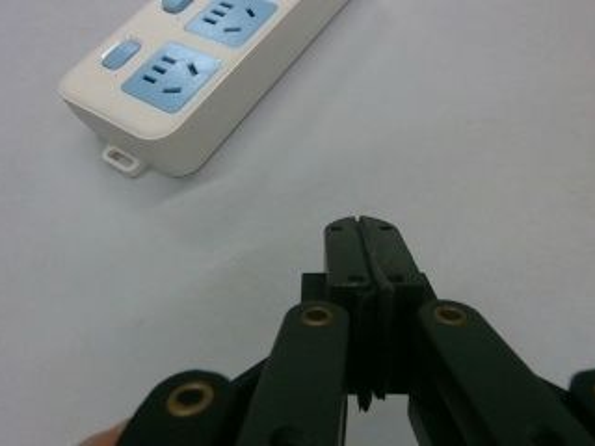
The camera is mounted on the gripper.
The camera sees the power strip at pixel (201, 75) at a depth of 0.18 metres.
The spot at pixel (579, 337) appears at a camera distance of 0.13 metres.
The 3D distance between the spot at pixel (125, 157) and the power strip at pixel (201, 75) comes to 0.05 metres.
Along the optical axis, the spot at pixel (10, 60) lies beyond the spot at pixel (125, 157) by 0.06 metres.
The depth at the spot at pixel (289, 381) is 0.06 metres.
